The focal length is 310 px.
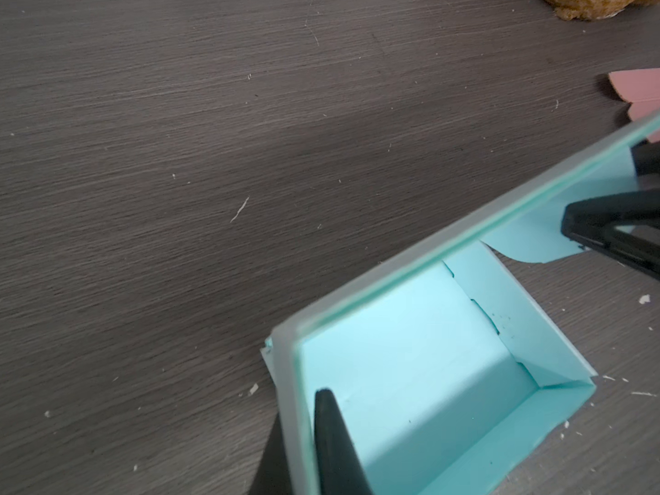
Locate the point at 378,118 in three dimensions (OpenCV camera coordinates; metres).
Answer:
(0.043, -0.111, 0.281)

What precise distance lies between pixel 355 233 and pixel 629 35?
0.458m

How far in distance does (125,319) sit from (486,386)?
9.75 inches

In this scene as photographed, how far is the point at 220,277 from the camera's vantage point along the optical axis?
0.208 metres

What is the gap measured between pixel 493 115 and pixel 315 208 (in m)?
0.208

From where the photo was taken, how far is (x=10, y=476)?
155mm

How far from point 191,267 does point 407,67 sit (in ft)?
0.894

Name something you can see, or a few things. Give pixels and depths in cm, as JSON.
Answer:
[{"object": "blue box", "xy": [426, 352], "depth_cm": 23.2}]

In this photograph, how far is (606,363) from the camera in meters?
0.250

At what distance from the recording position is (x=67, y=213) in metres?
0.199

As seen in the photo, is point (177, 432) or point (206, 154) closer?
point (177, 432)

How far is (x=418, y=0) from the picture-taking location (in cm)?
34.8

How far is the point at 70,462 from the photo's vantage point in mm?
162

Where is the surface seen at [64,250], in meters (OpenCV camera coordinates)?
(-0.178, 0.002, 0.192)

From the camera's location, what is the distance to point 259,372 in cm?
19.6

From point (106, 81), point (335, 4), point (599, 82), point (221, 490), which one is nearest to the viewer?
point (221, 490)

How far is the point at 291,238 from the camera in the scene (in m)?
0.228

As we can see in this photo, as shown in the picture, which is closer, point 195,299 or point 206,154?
point 195,299
